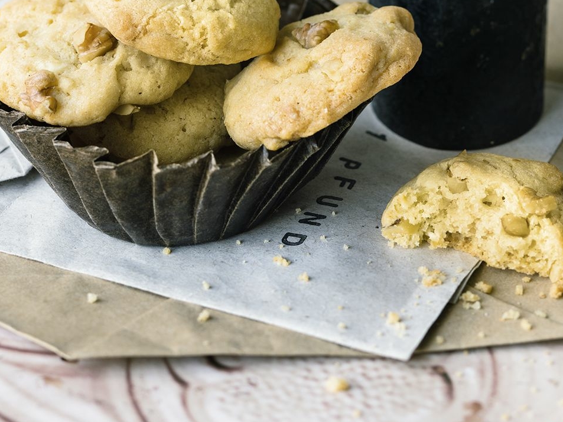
1. Give me the depth of the dark fluted paper baking cup at (179, 185). (in inches) Return JSON.
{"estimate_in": 19}
2. Give me the depth of the black cast iron weight at (465, 5). (in inches) Return JSON.
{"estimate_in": 21}
3. Give me the depth of the stack of cookies at (181, 82). (in inches) Return JSON.
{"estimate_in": 19}
4. Give me the depth of the surface at (200, 100). (in inches) Return JSON.
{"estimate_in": 20}
5. Give me the depth of the surface at (98, 226). (in inches) Return JSON.
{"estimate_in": 20}
6. Give me the depth of the surface at (57, 240). (in inches) Return JSON.
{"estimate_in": 20}
7. Let me know whether the surface at (386, 242) is farther from the camera than 32 inches. Return JSON.
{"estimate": false}
8. Let me check the distance from the dark fluted paper baking cup at (179, 185) to the black cast iron weight at (465, 5). (in inches) Return JSON.
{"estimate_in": 4}
